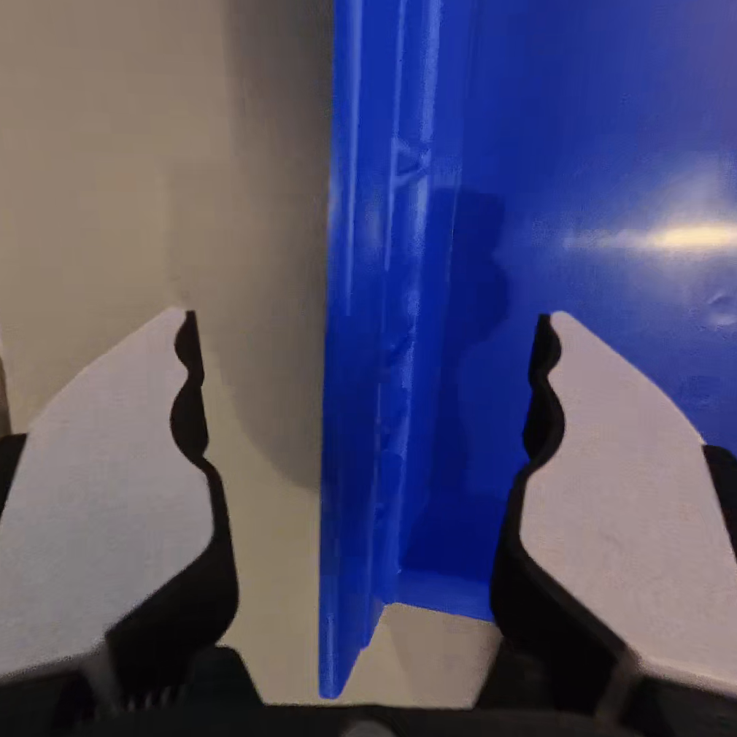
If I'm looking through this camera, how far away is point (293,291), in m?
I'd say 0.227 m.
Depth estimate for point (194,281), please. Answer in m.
Estimated at 0.235 m.
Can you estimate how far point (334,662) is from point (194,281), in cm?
About 14.8 cm apart.
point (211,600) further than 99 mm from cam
No.
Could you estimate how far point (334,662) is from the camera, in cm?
That's 16.7 cm.
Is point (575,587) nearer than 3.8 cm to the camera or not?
No.
